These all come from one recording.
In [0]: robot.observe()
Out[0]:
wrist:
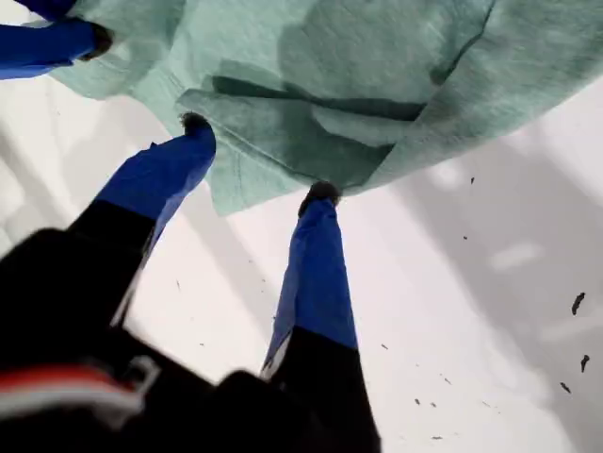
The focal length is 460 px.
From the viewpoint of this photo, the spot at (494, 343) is 22.0 cm away.
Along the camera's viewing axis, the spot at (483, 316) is 21.6 cm out.
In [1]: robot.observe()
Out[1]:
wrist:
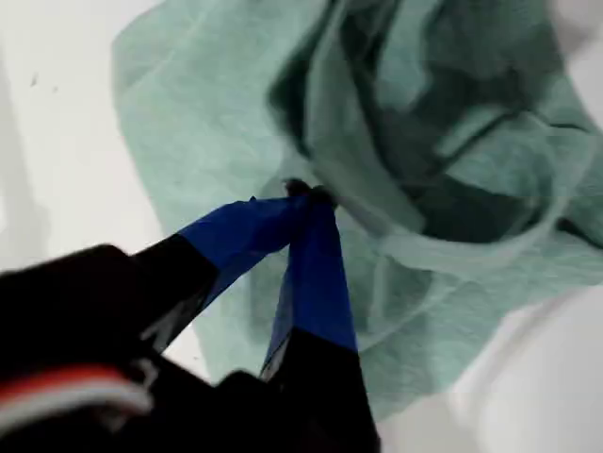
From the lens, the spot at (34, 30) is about 26.2 cm away.
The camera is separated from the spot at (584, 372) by 17.8 cm.
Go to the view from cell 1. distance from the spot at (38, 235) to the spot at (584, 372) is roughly 29.9 cm
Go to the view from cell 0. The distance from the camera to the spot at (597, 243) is 17.5 cm.
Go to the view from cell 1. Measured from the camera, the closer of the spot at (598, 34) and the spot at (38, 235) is the spot at (598, 34).
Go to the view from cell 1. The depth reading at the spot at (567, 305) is 17.6 cm.
